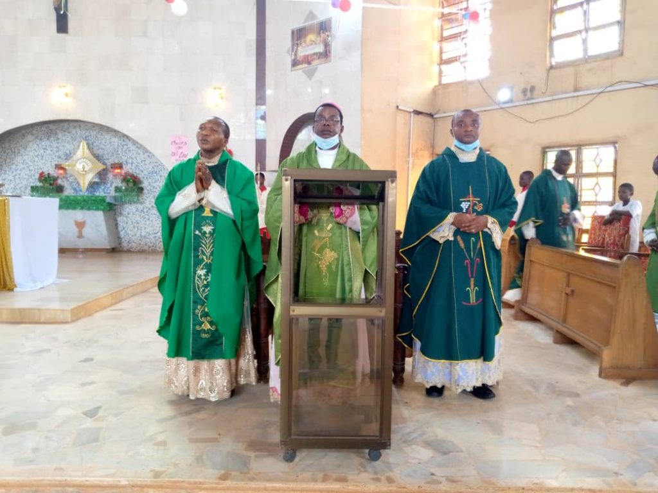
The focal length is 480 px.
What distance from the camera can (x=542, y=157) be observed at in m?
9.89

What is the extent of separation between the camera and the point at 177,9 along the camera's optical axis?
26.7ft

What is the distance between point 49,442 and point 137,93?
33.0ft

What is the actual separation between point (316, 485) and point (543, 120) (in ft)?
31.4

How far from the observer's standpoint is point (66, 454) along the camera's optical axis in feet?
7.76

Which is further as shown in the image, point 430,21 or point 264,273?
point 430,21

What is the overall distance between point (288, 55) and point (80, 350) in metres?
8.47

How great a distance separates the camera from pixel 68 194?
36.1 ft

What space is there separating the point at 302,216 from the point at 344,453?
125 cm

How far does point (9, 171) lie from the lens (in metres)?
11.5

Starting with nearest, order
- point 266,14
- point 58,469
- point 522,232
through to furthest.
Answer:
1. point 58,469
2. point 522,232
3. point 266,14

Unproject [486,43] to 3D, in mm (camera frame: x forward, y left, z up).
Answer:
(10695, -3480, 4505)

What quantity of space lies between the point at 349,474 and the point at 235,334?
3.70 ft

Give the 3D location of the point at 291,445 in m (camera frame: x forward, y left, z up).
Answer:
(2.29, 0.18, -0.94)

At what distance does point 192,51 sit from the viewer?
11.0 metres

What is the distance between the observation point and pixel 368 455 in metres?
2.37

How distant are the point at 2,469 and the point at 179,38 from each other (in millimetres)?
10575

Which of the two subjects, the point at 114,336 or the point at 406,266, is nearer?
the point at 406,266

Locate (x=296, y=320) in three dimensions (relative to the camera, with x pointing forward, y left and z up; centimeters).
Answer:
(223, 15, -34)

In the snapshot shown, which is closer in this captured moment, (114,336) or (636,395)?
(636,395)

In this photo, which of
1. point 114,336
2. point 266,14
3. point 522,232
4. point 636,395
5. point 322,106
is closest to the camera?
point 322,106

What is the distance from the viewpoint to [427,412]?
2.96 m

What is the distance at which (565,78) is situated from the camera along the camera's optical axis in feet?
31.0
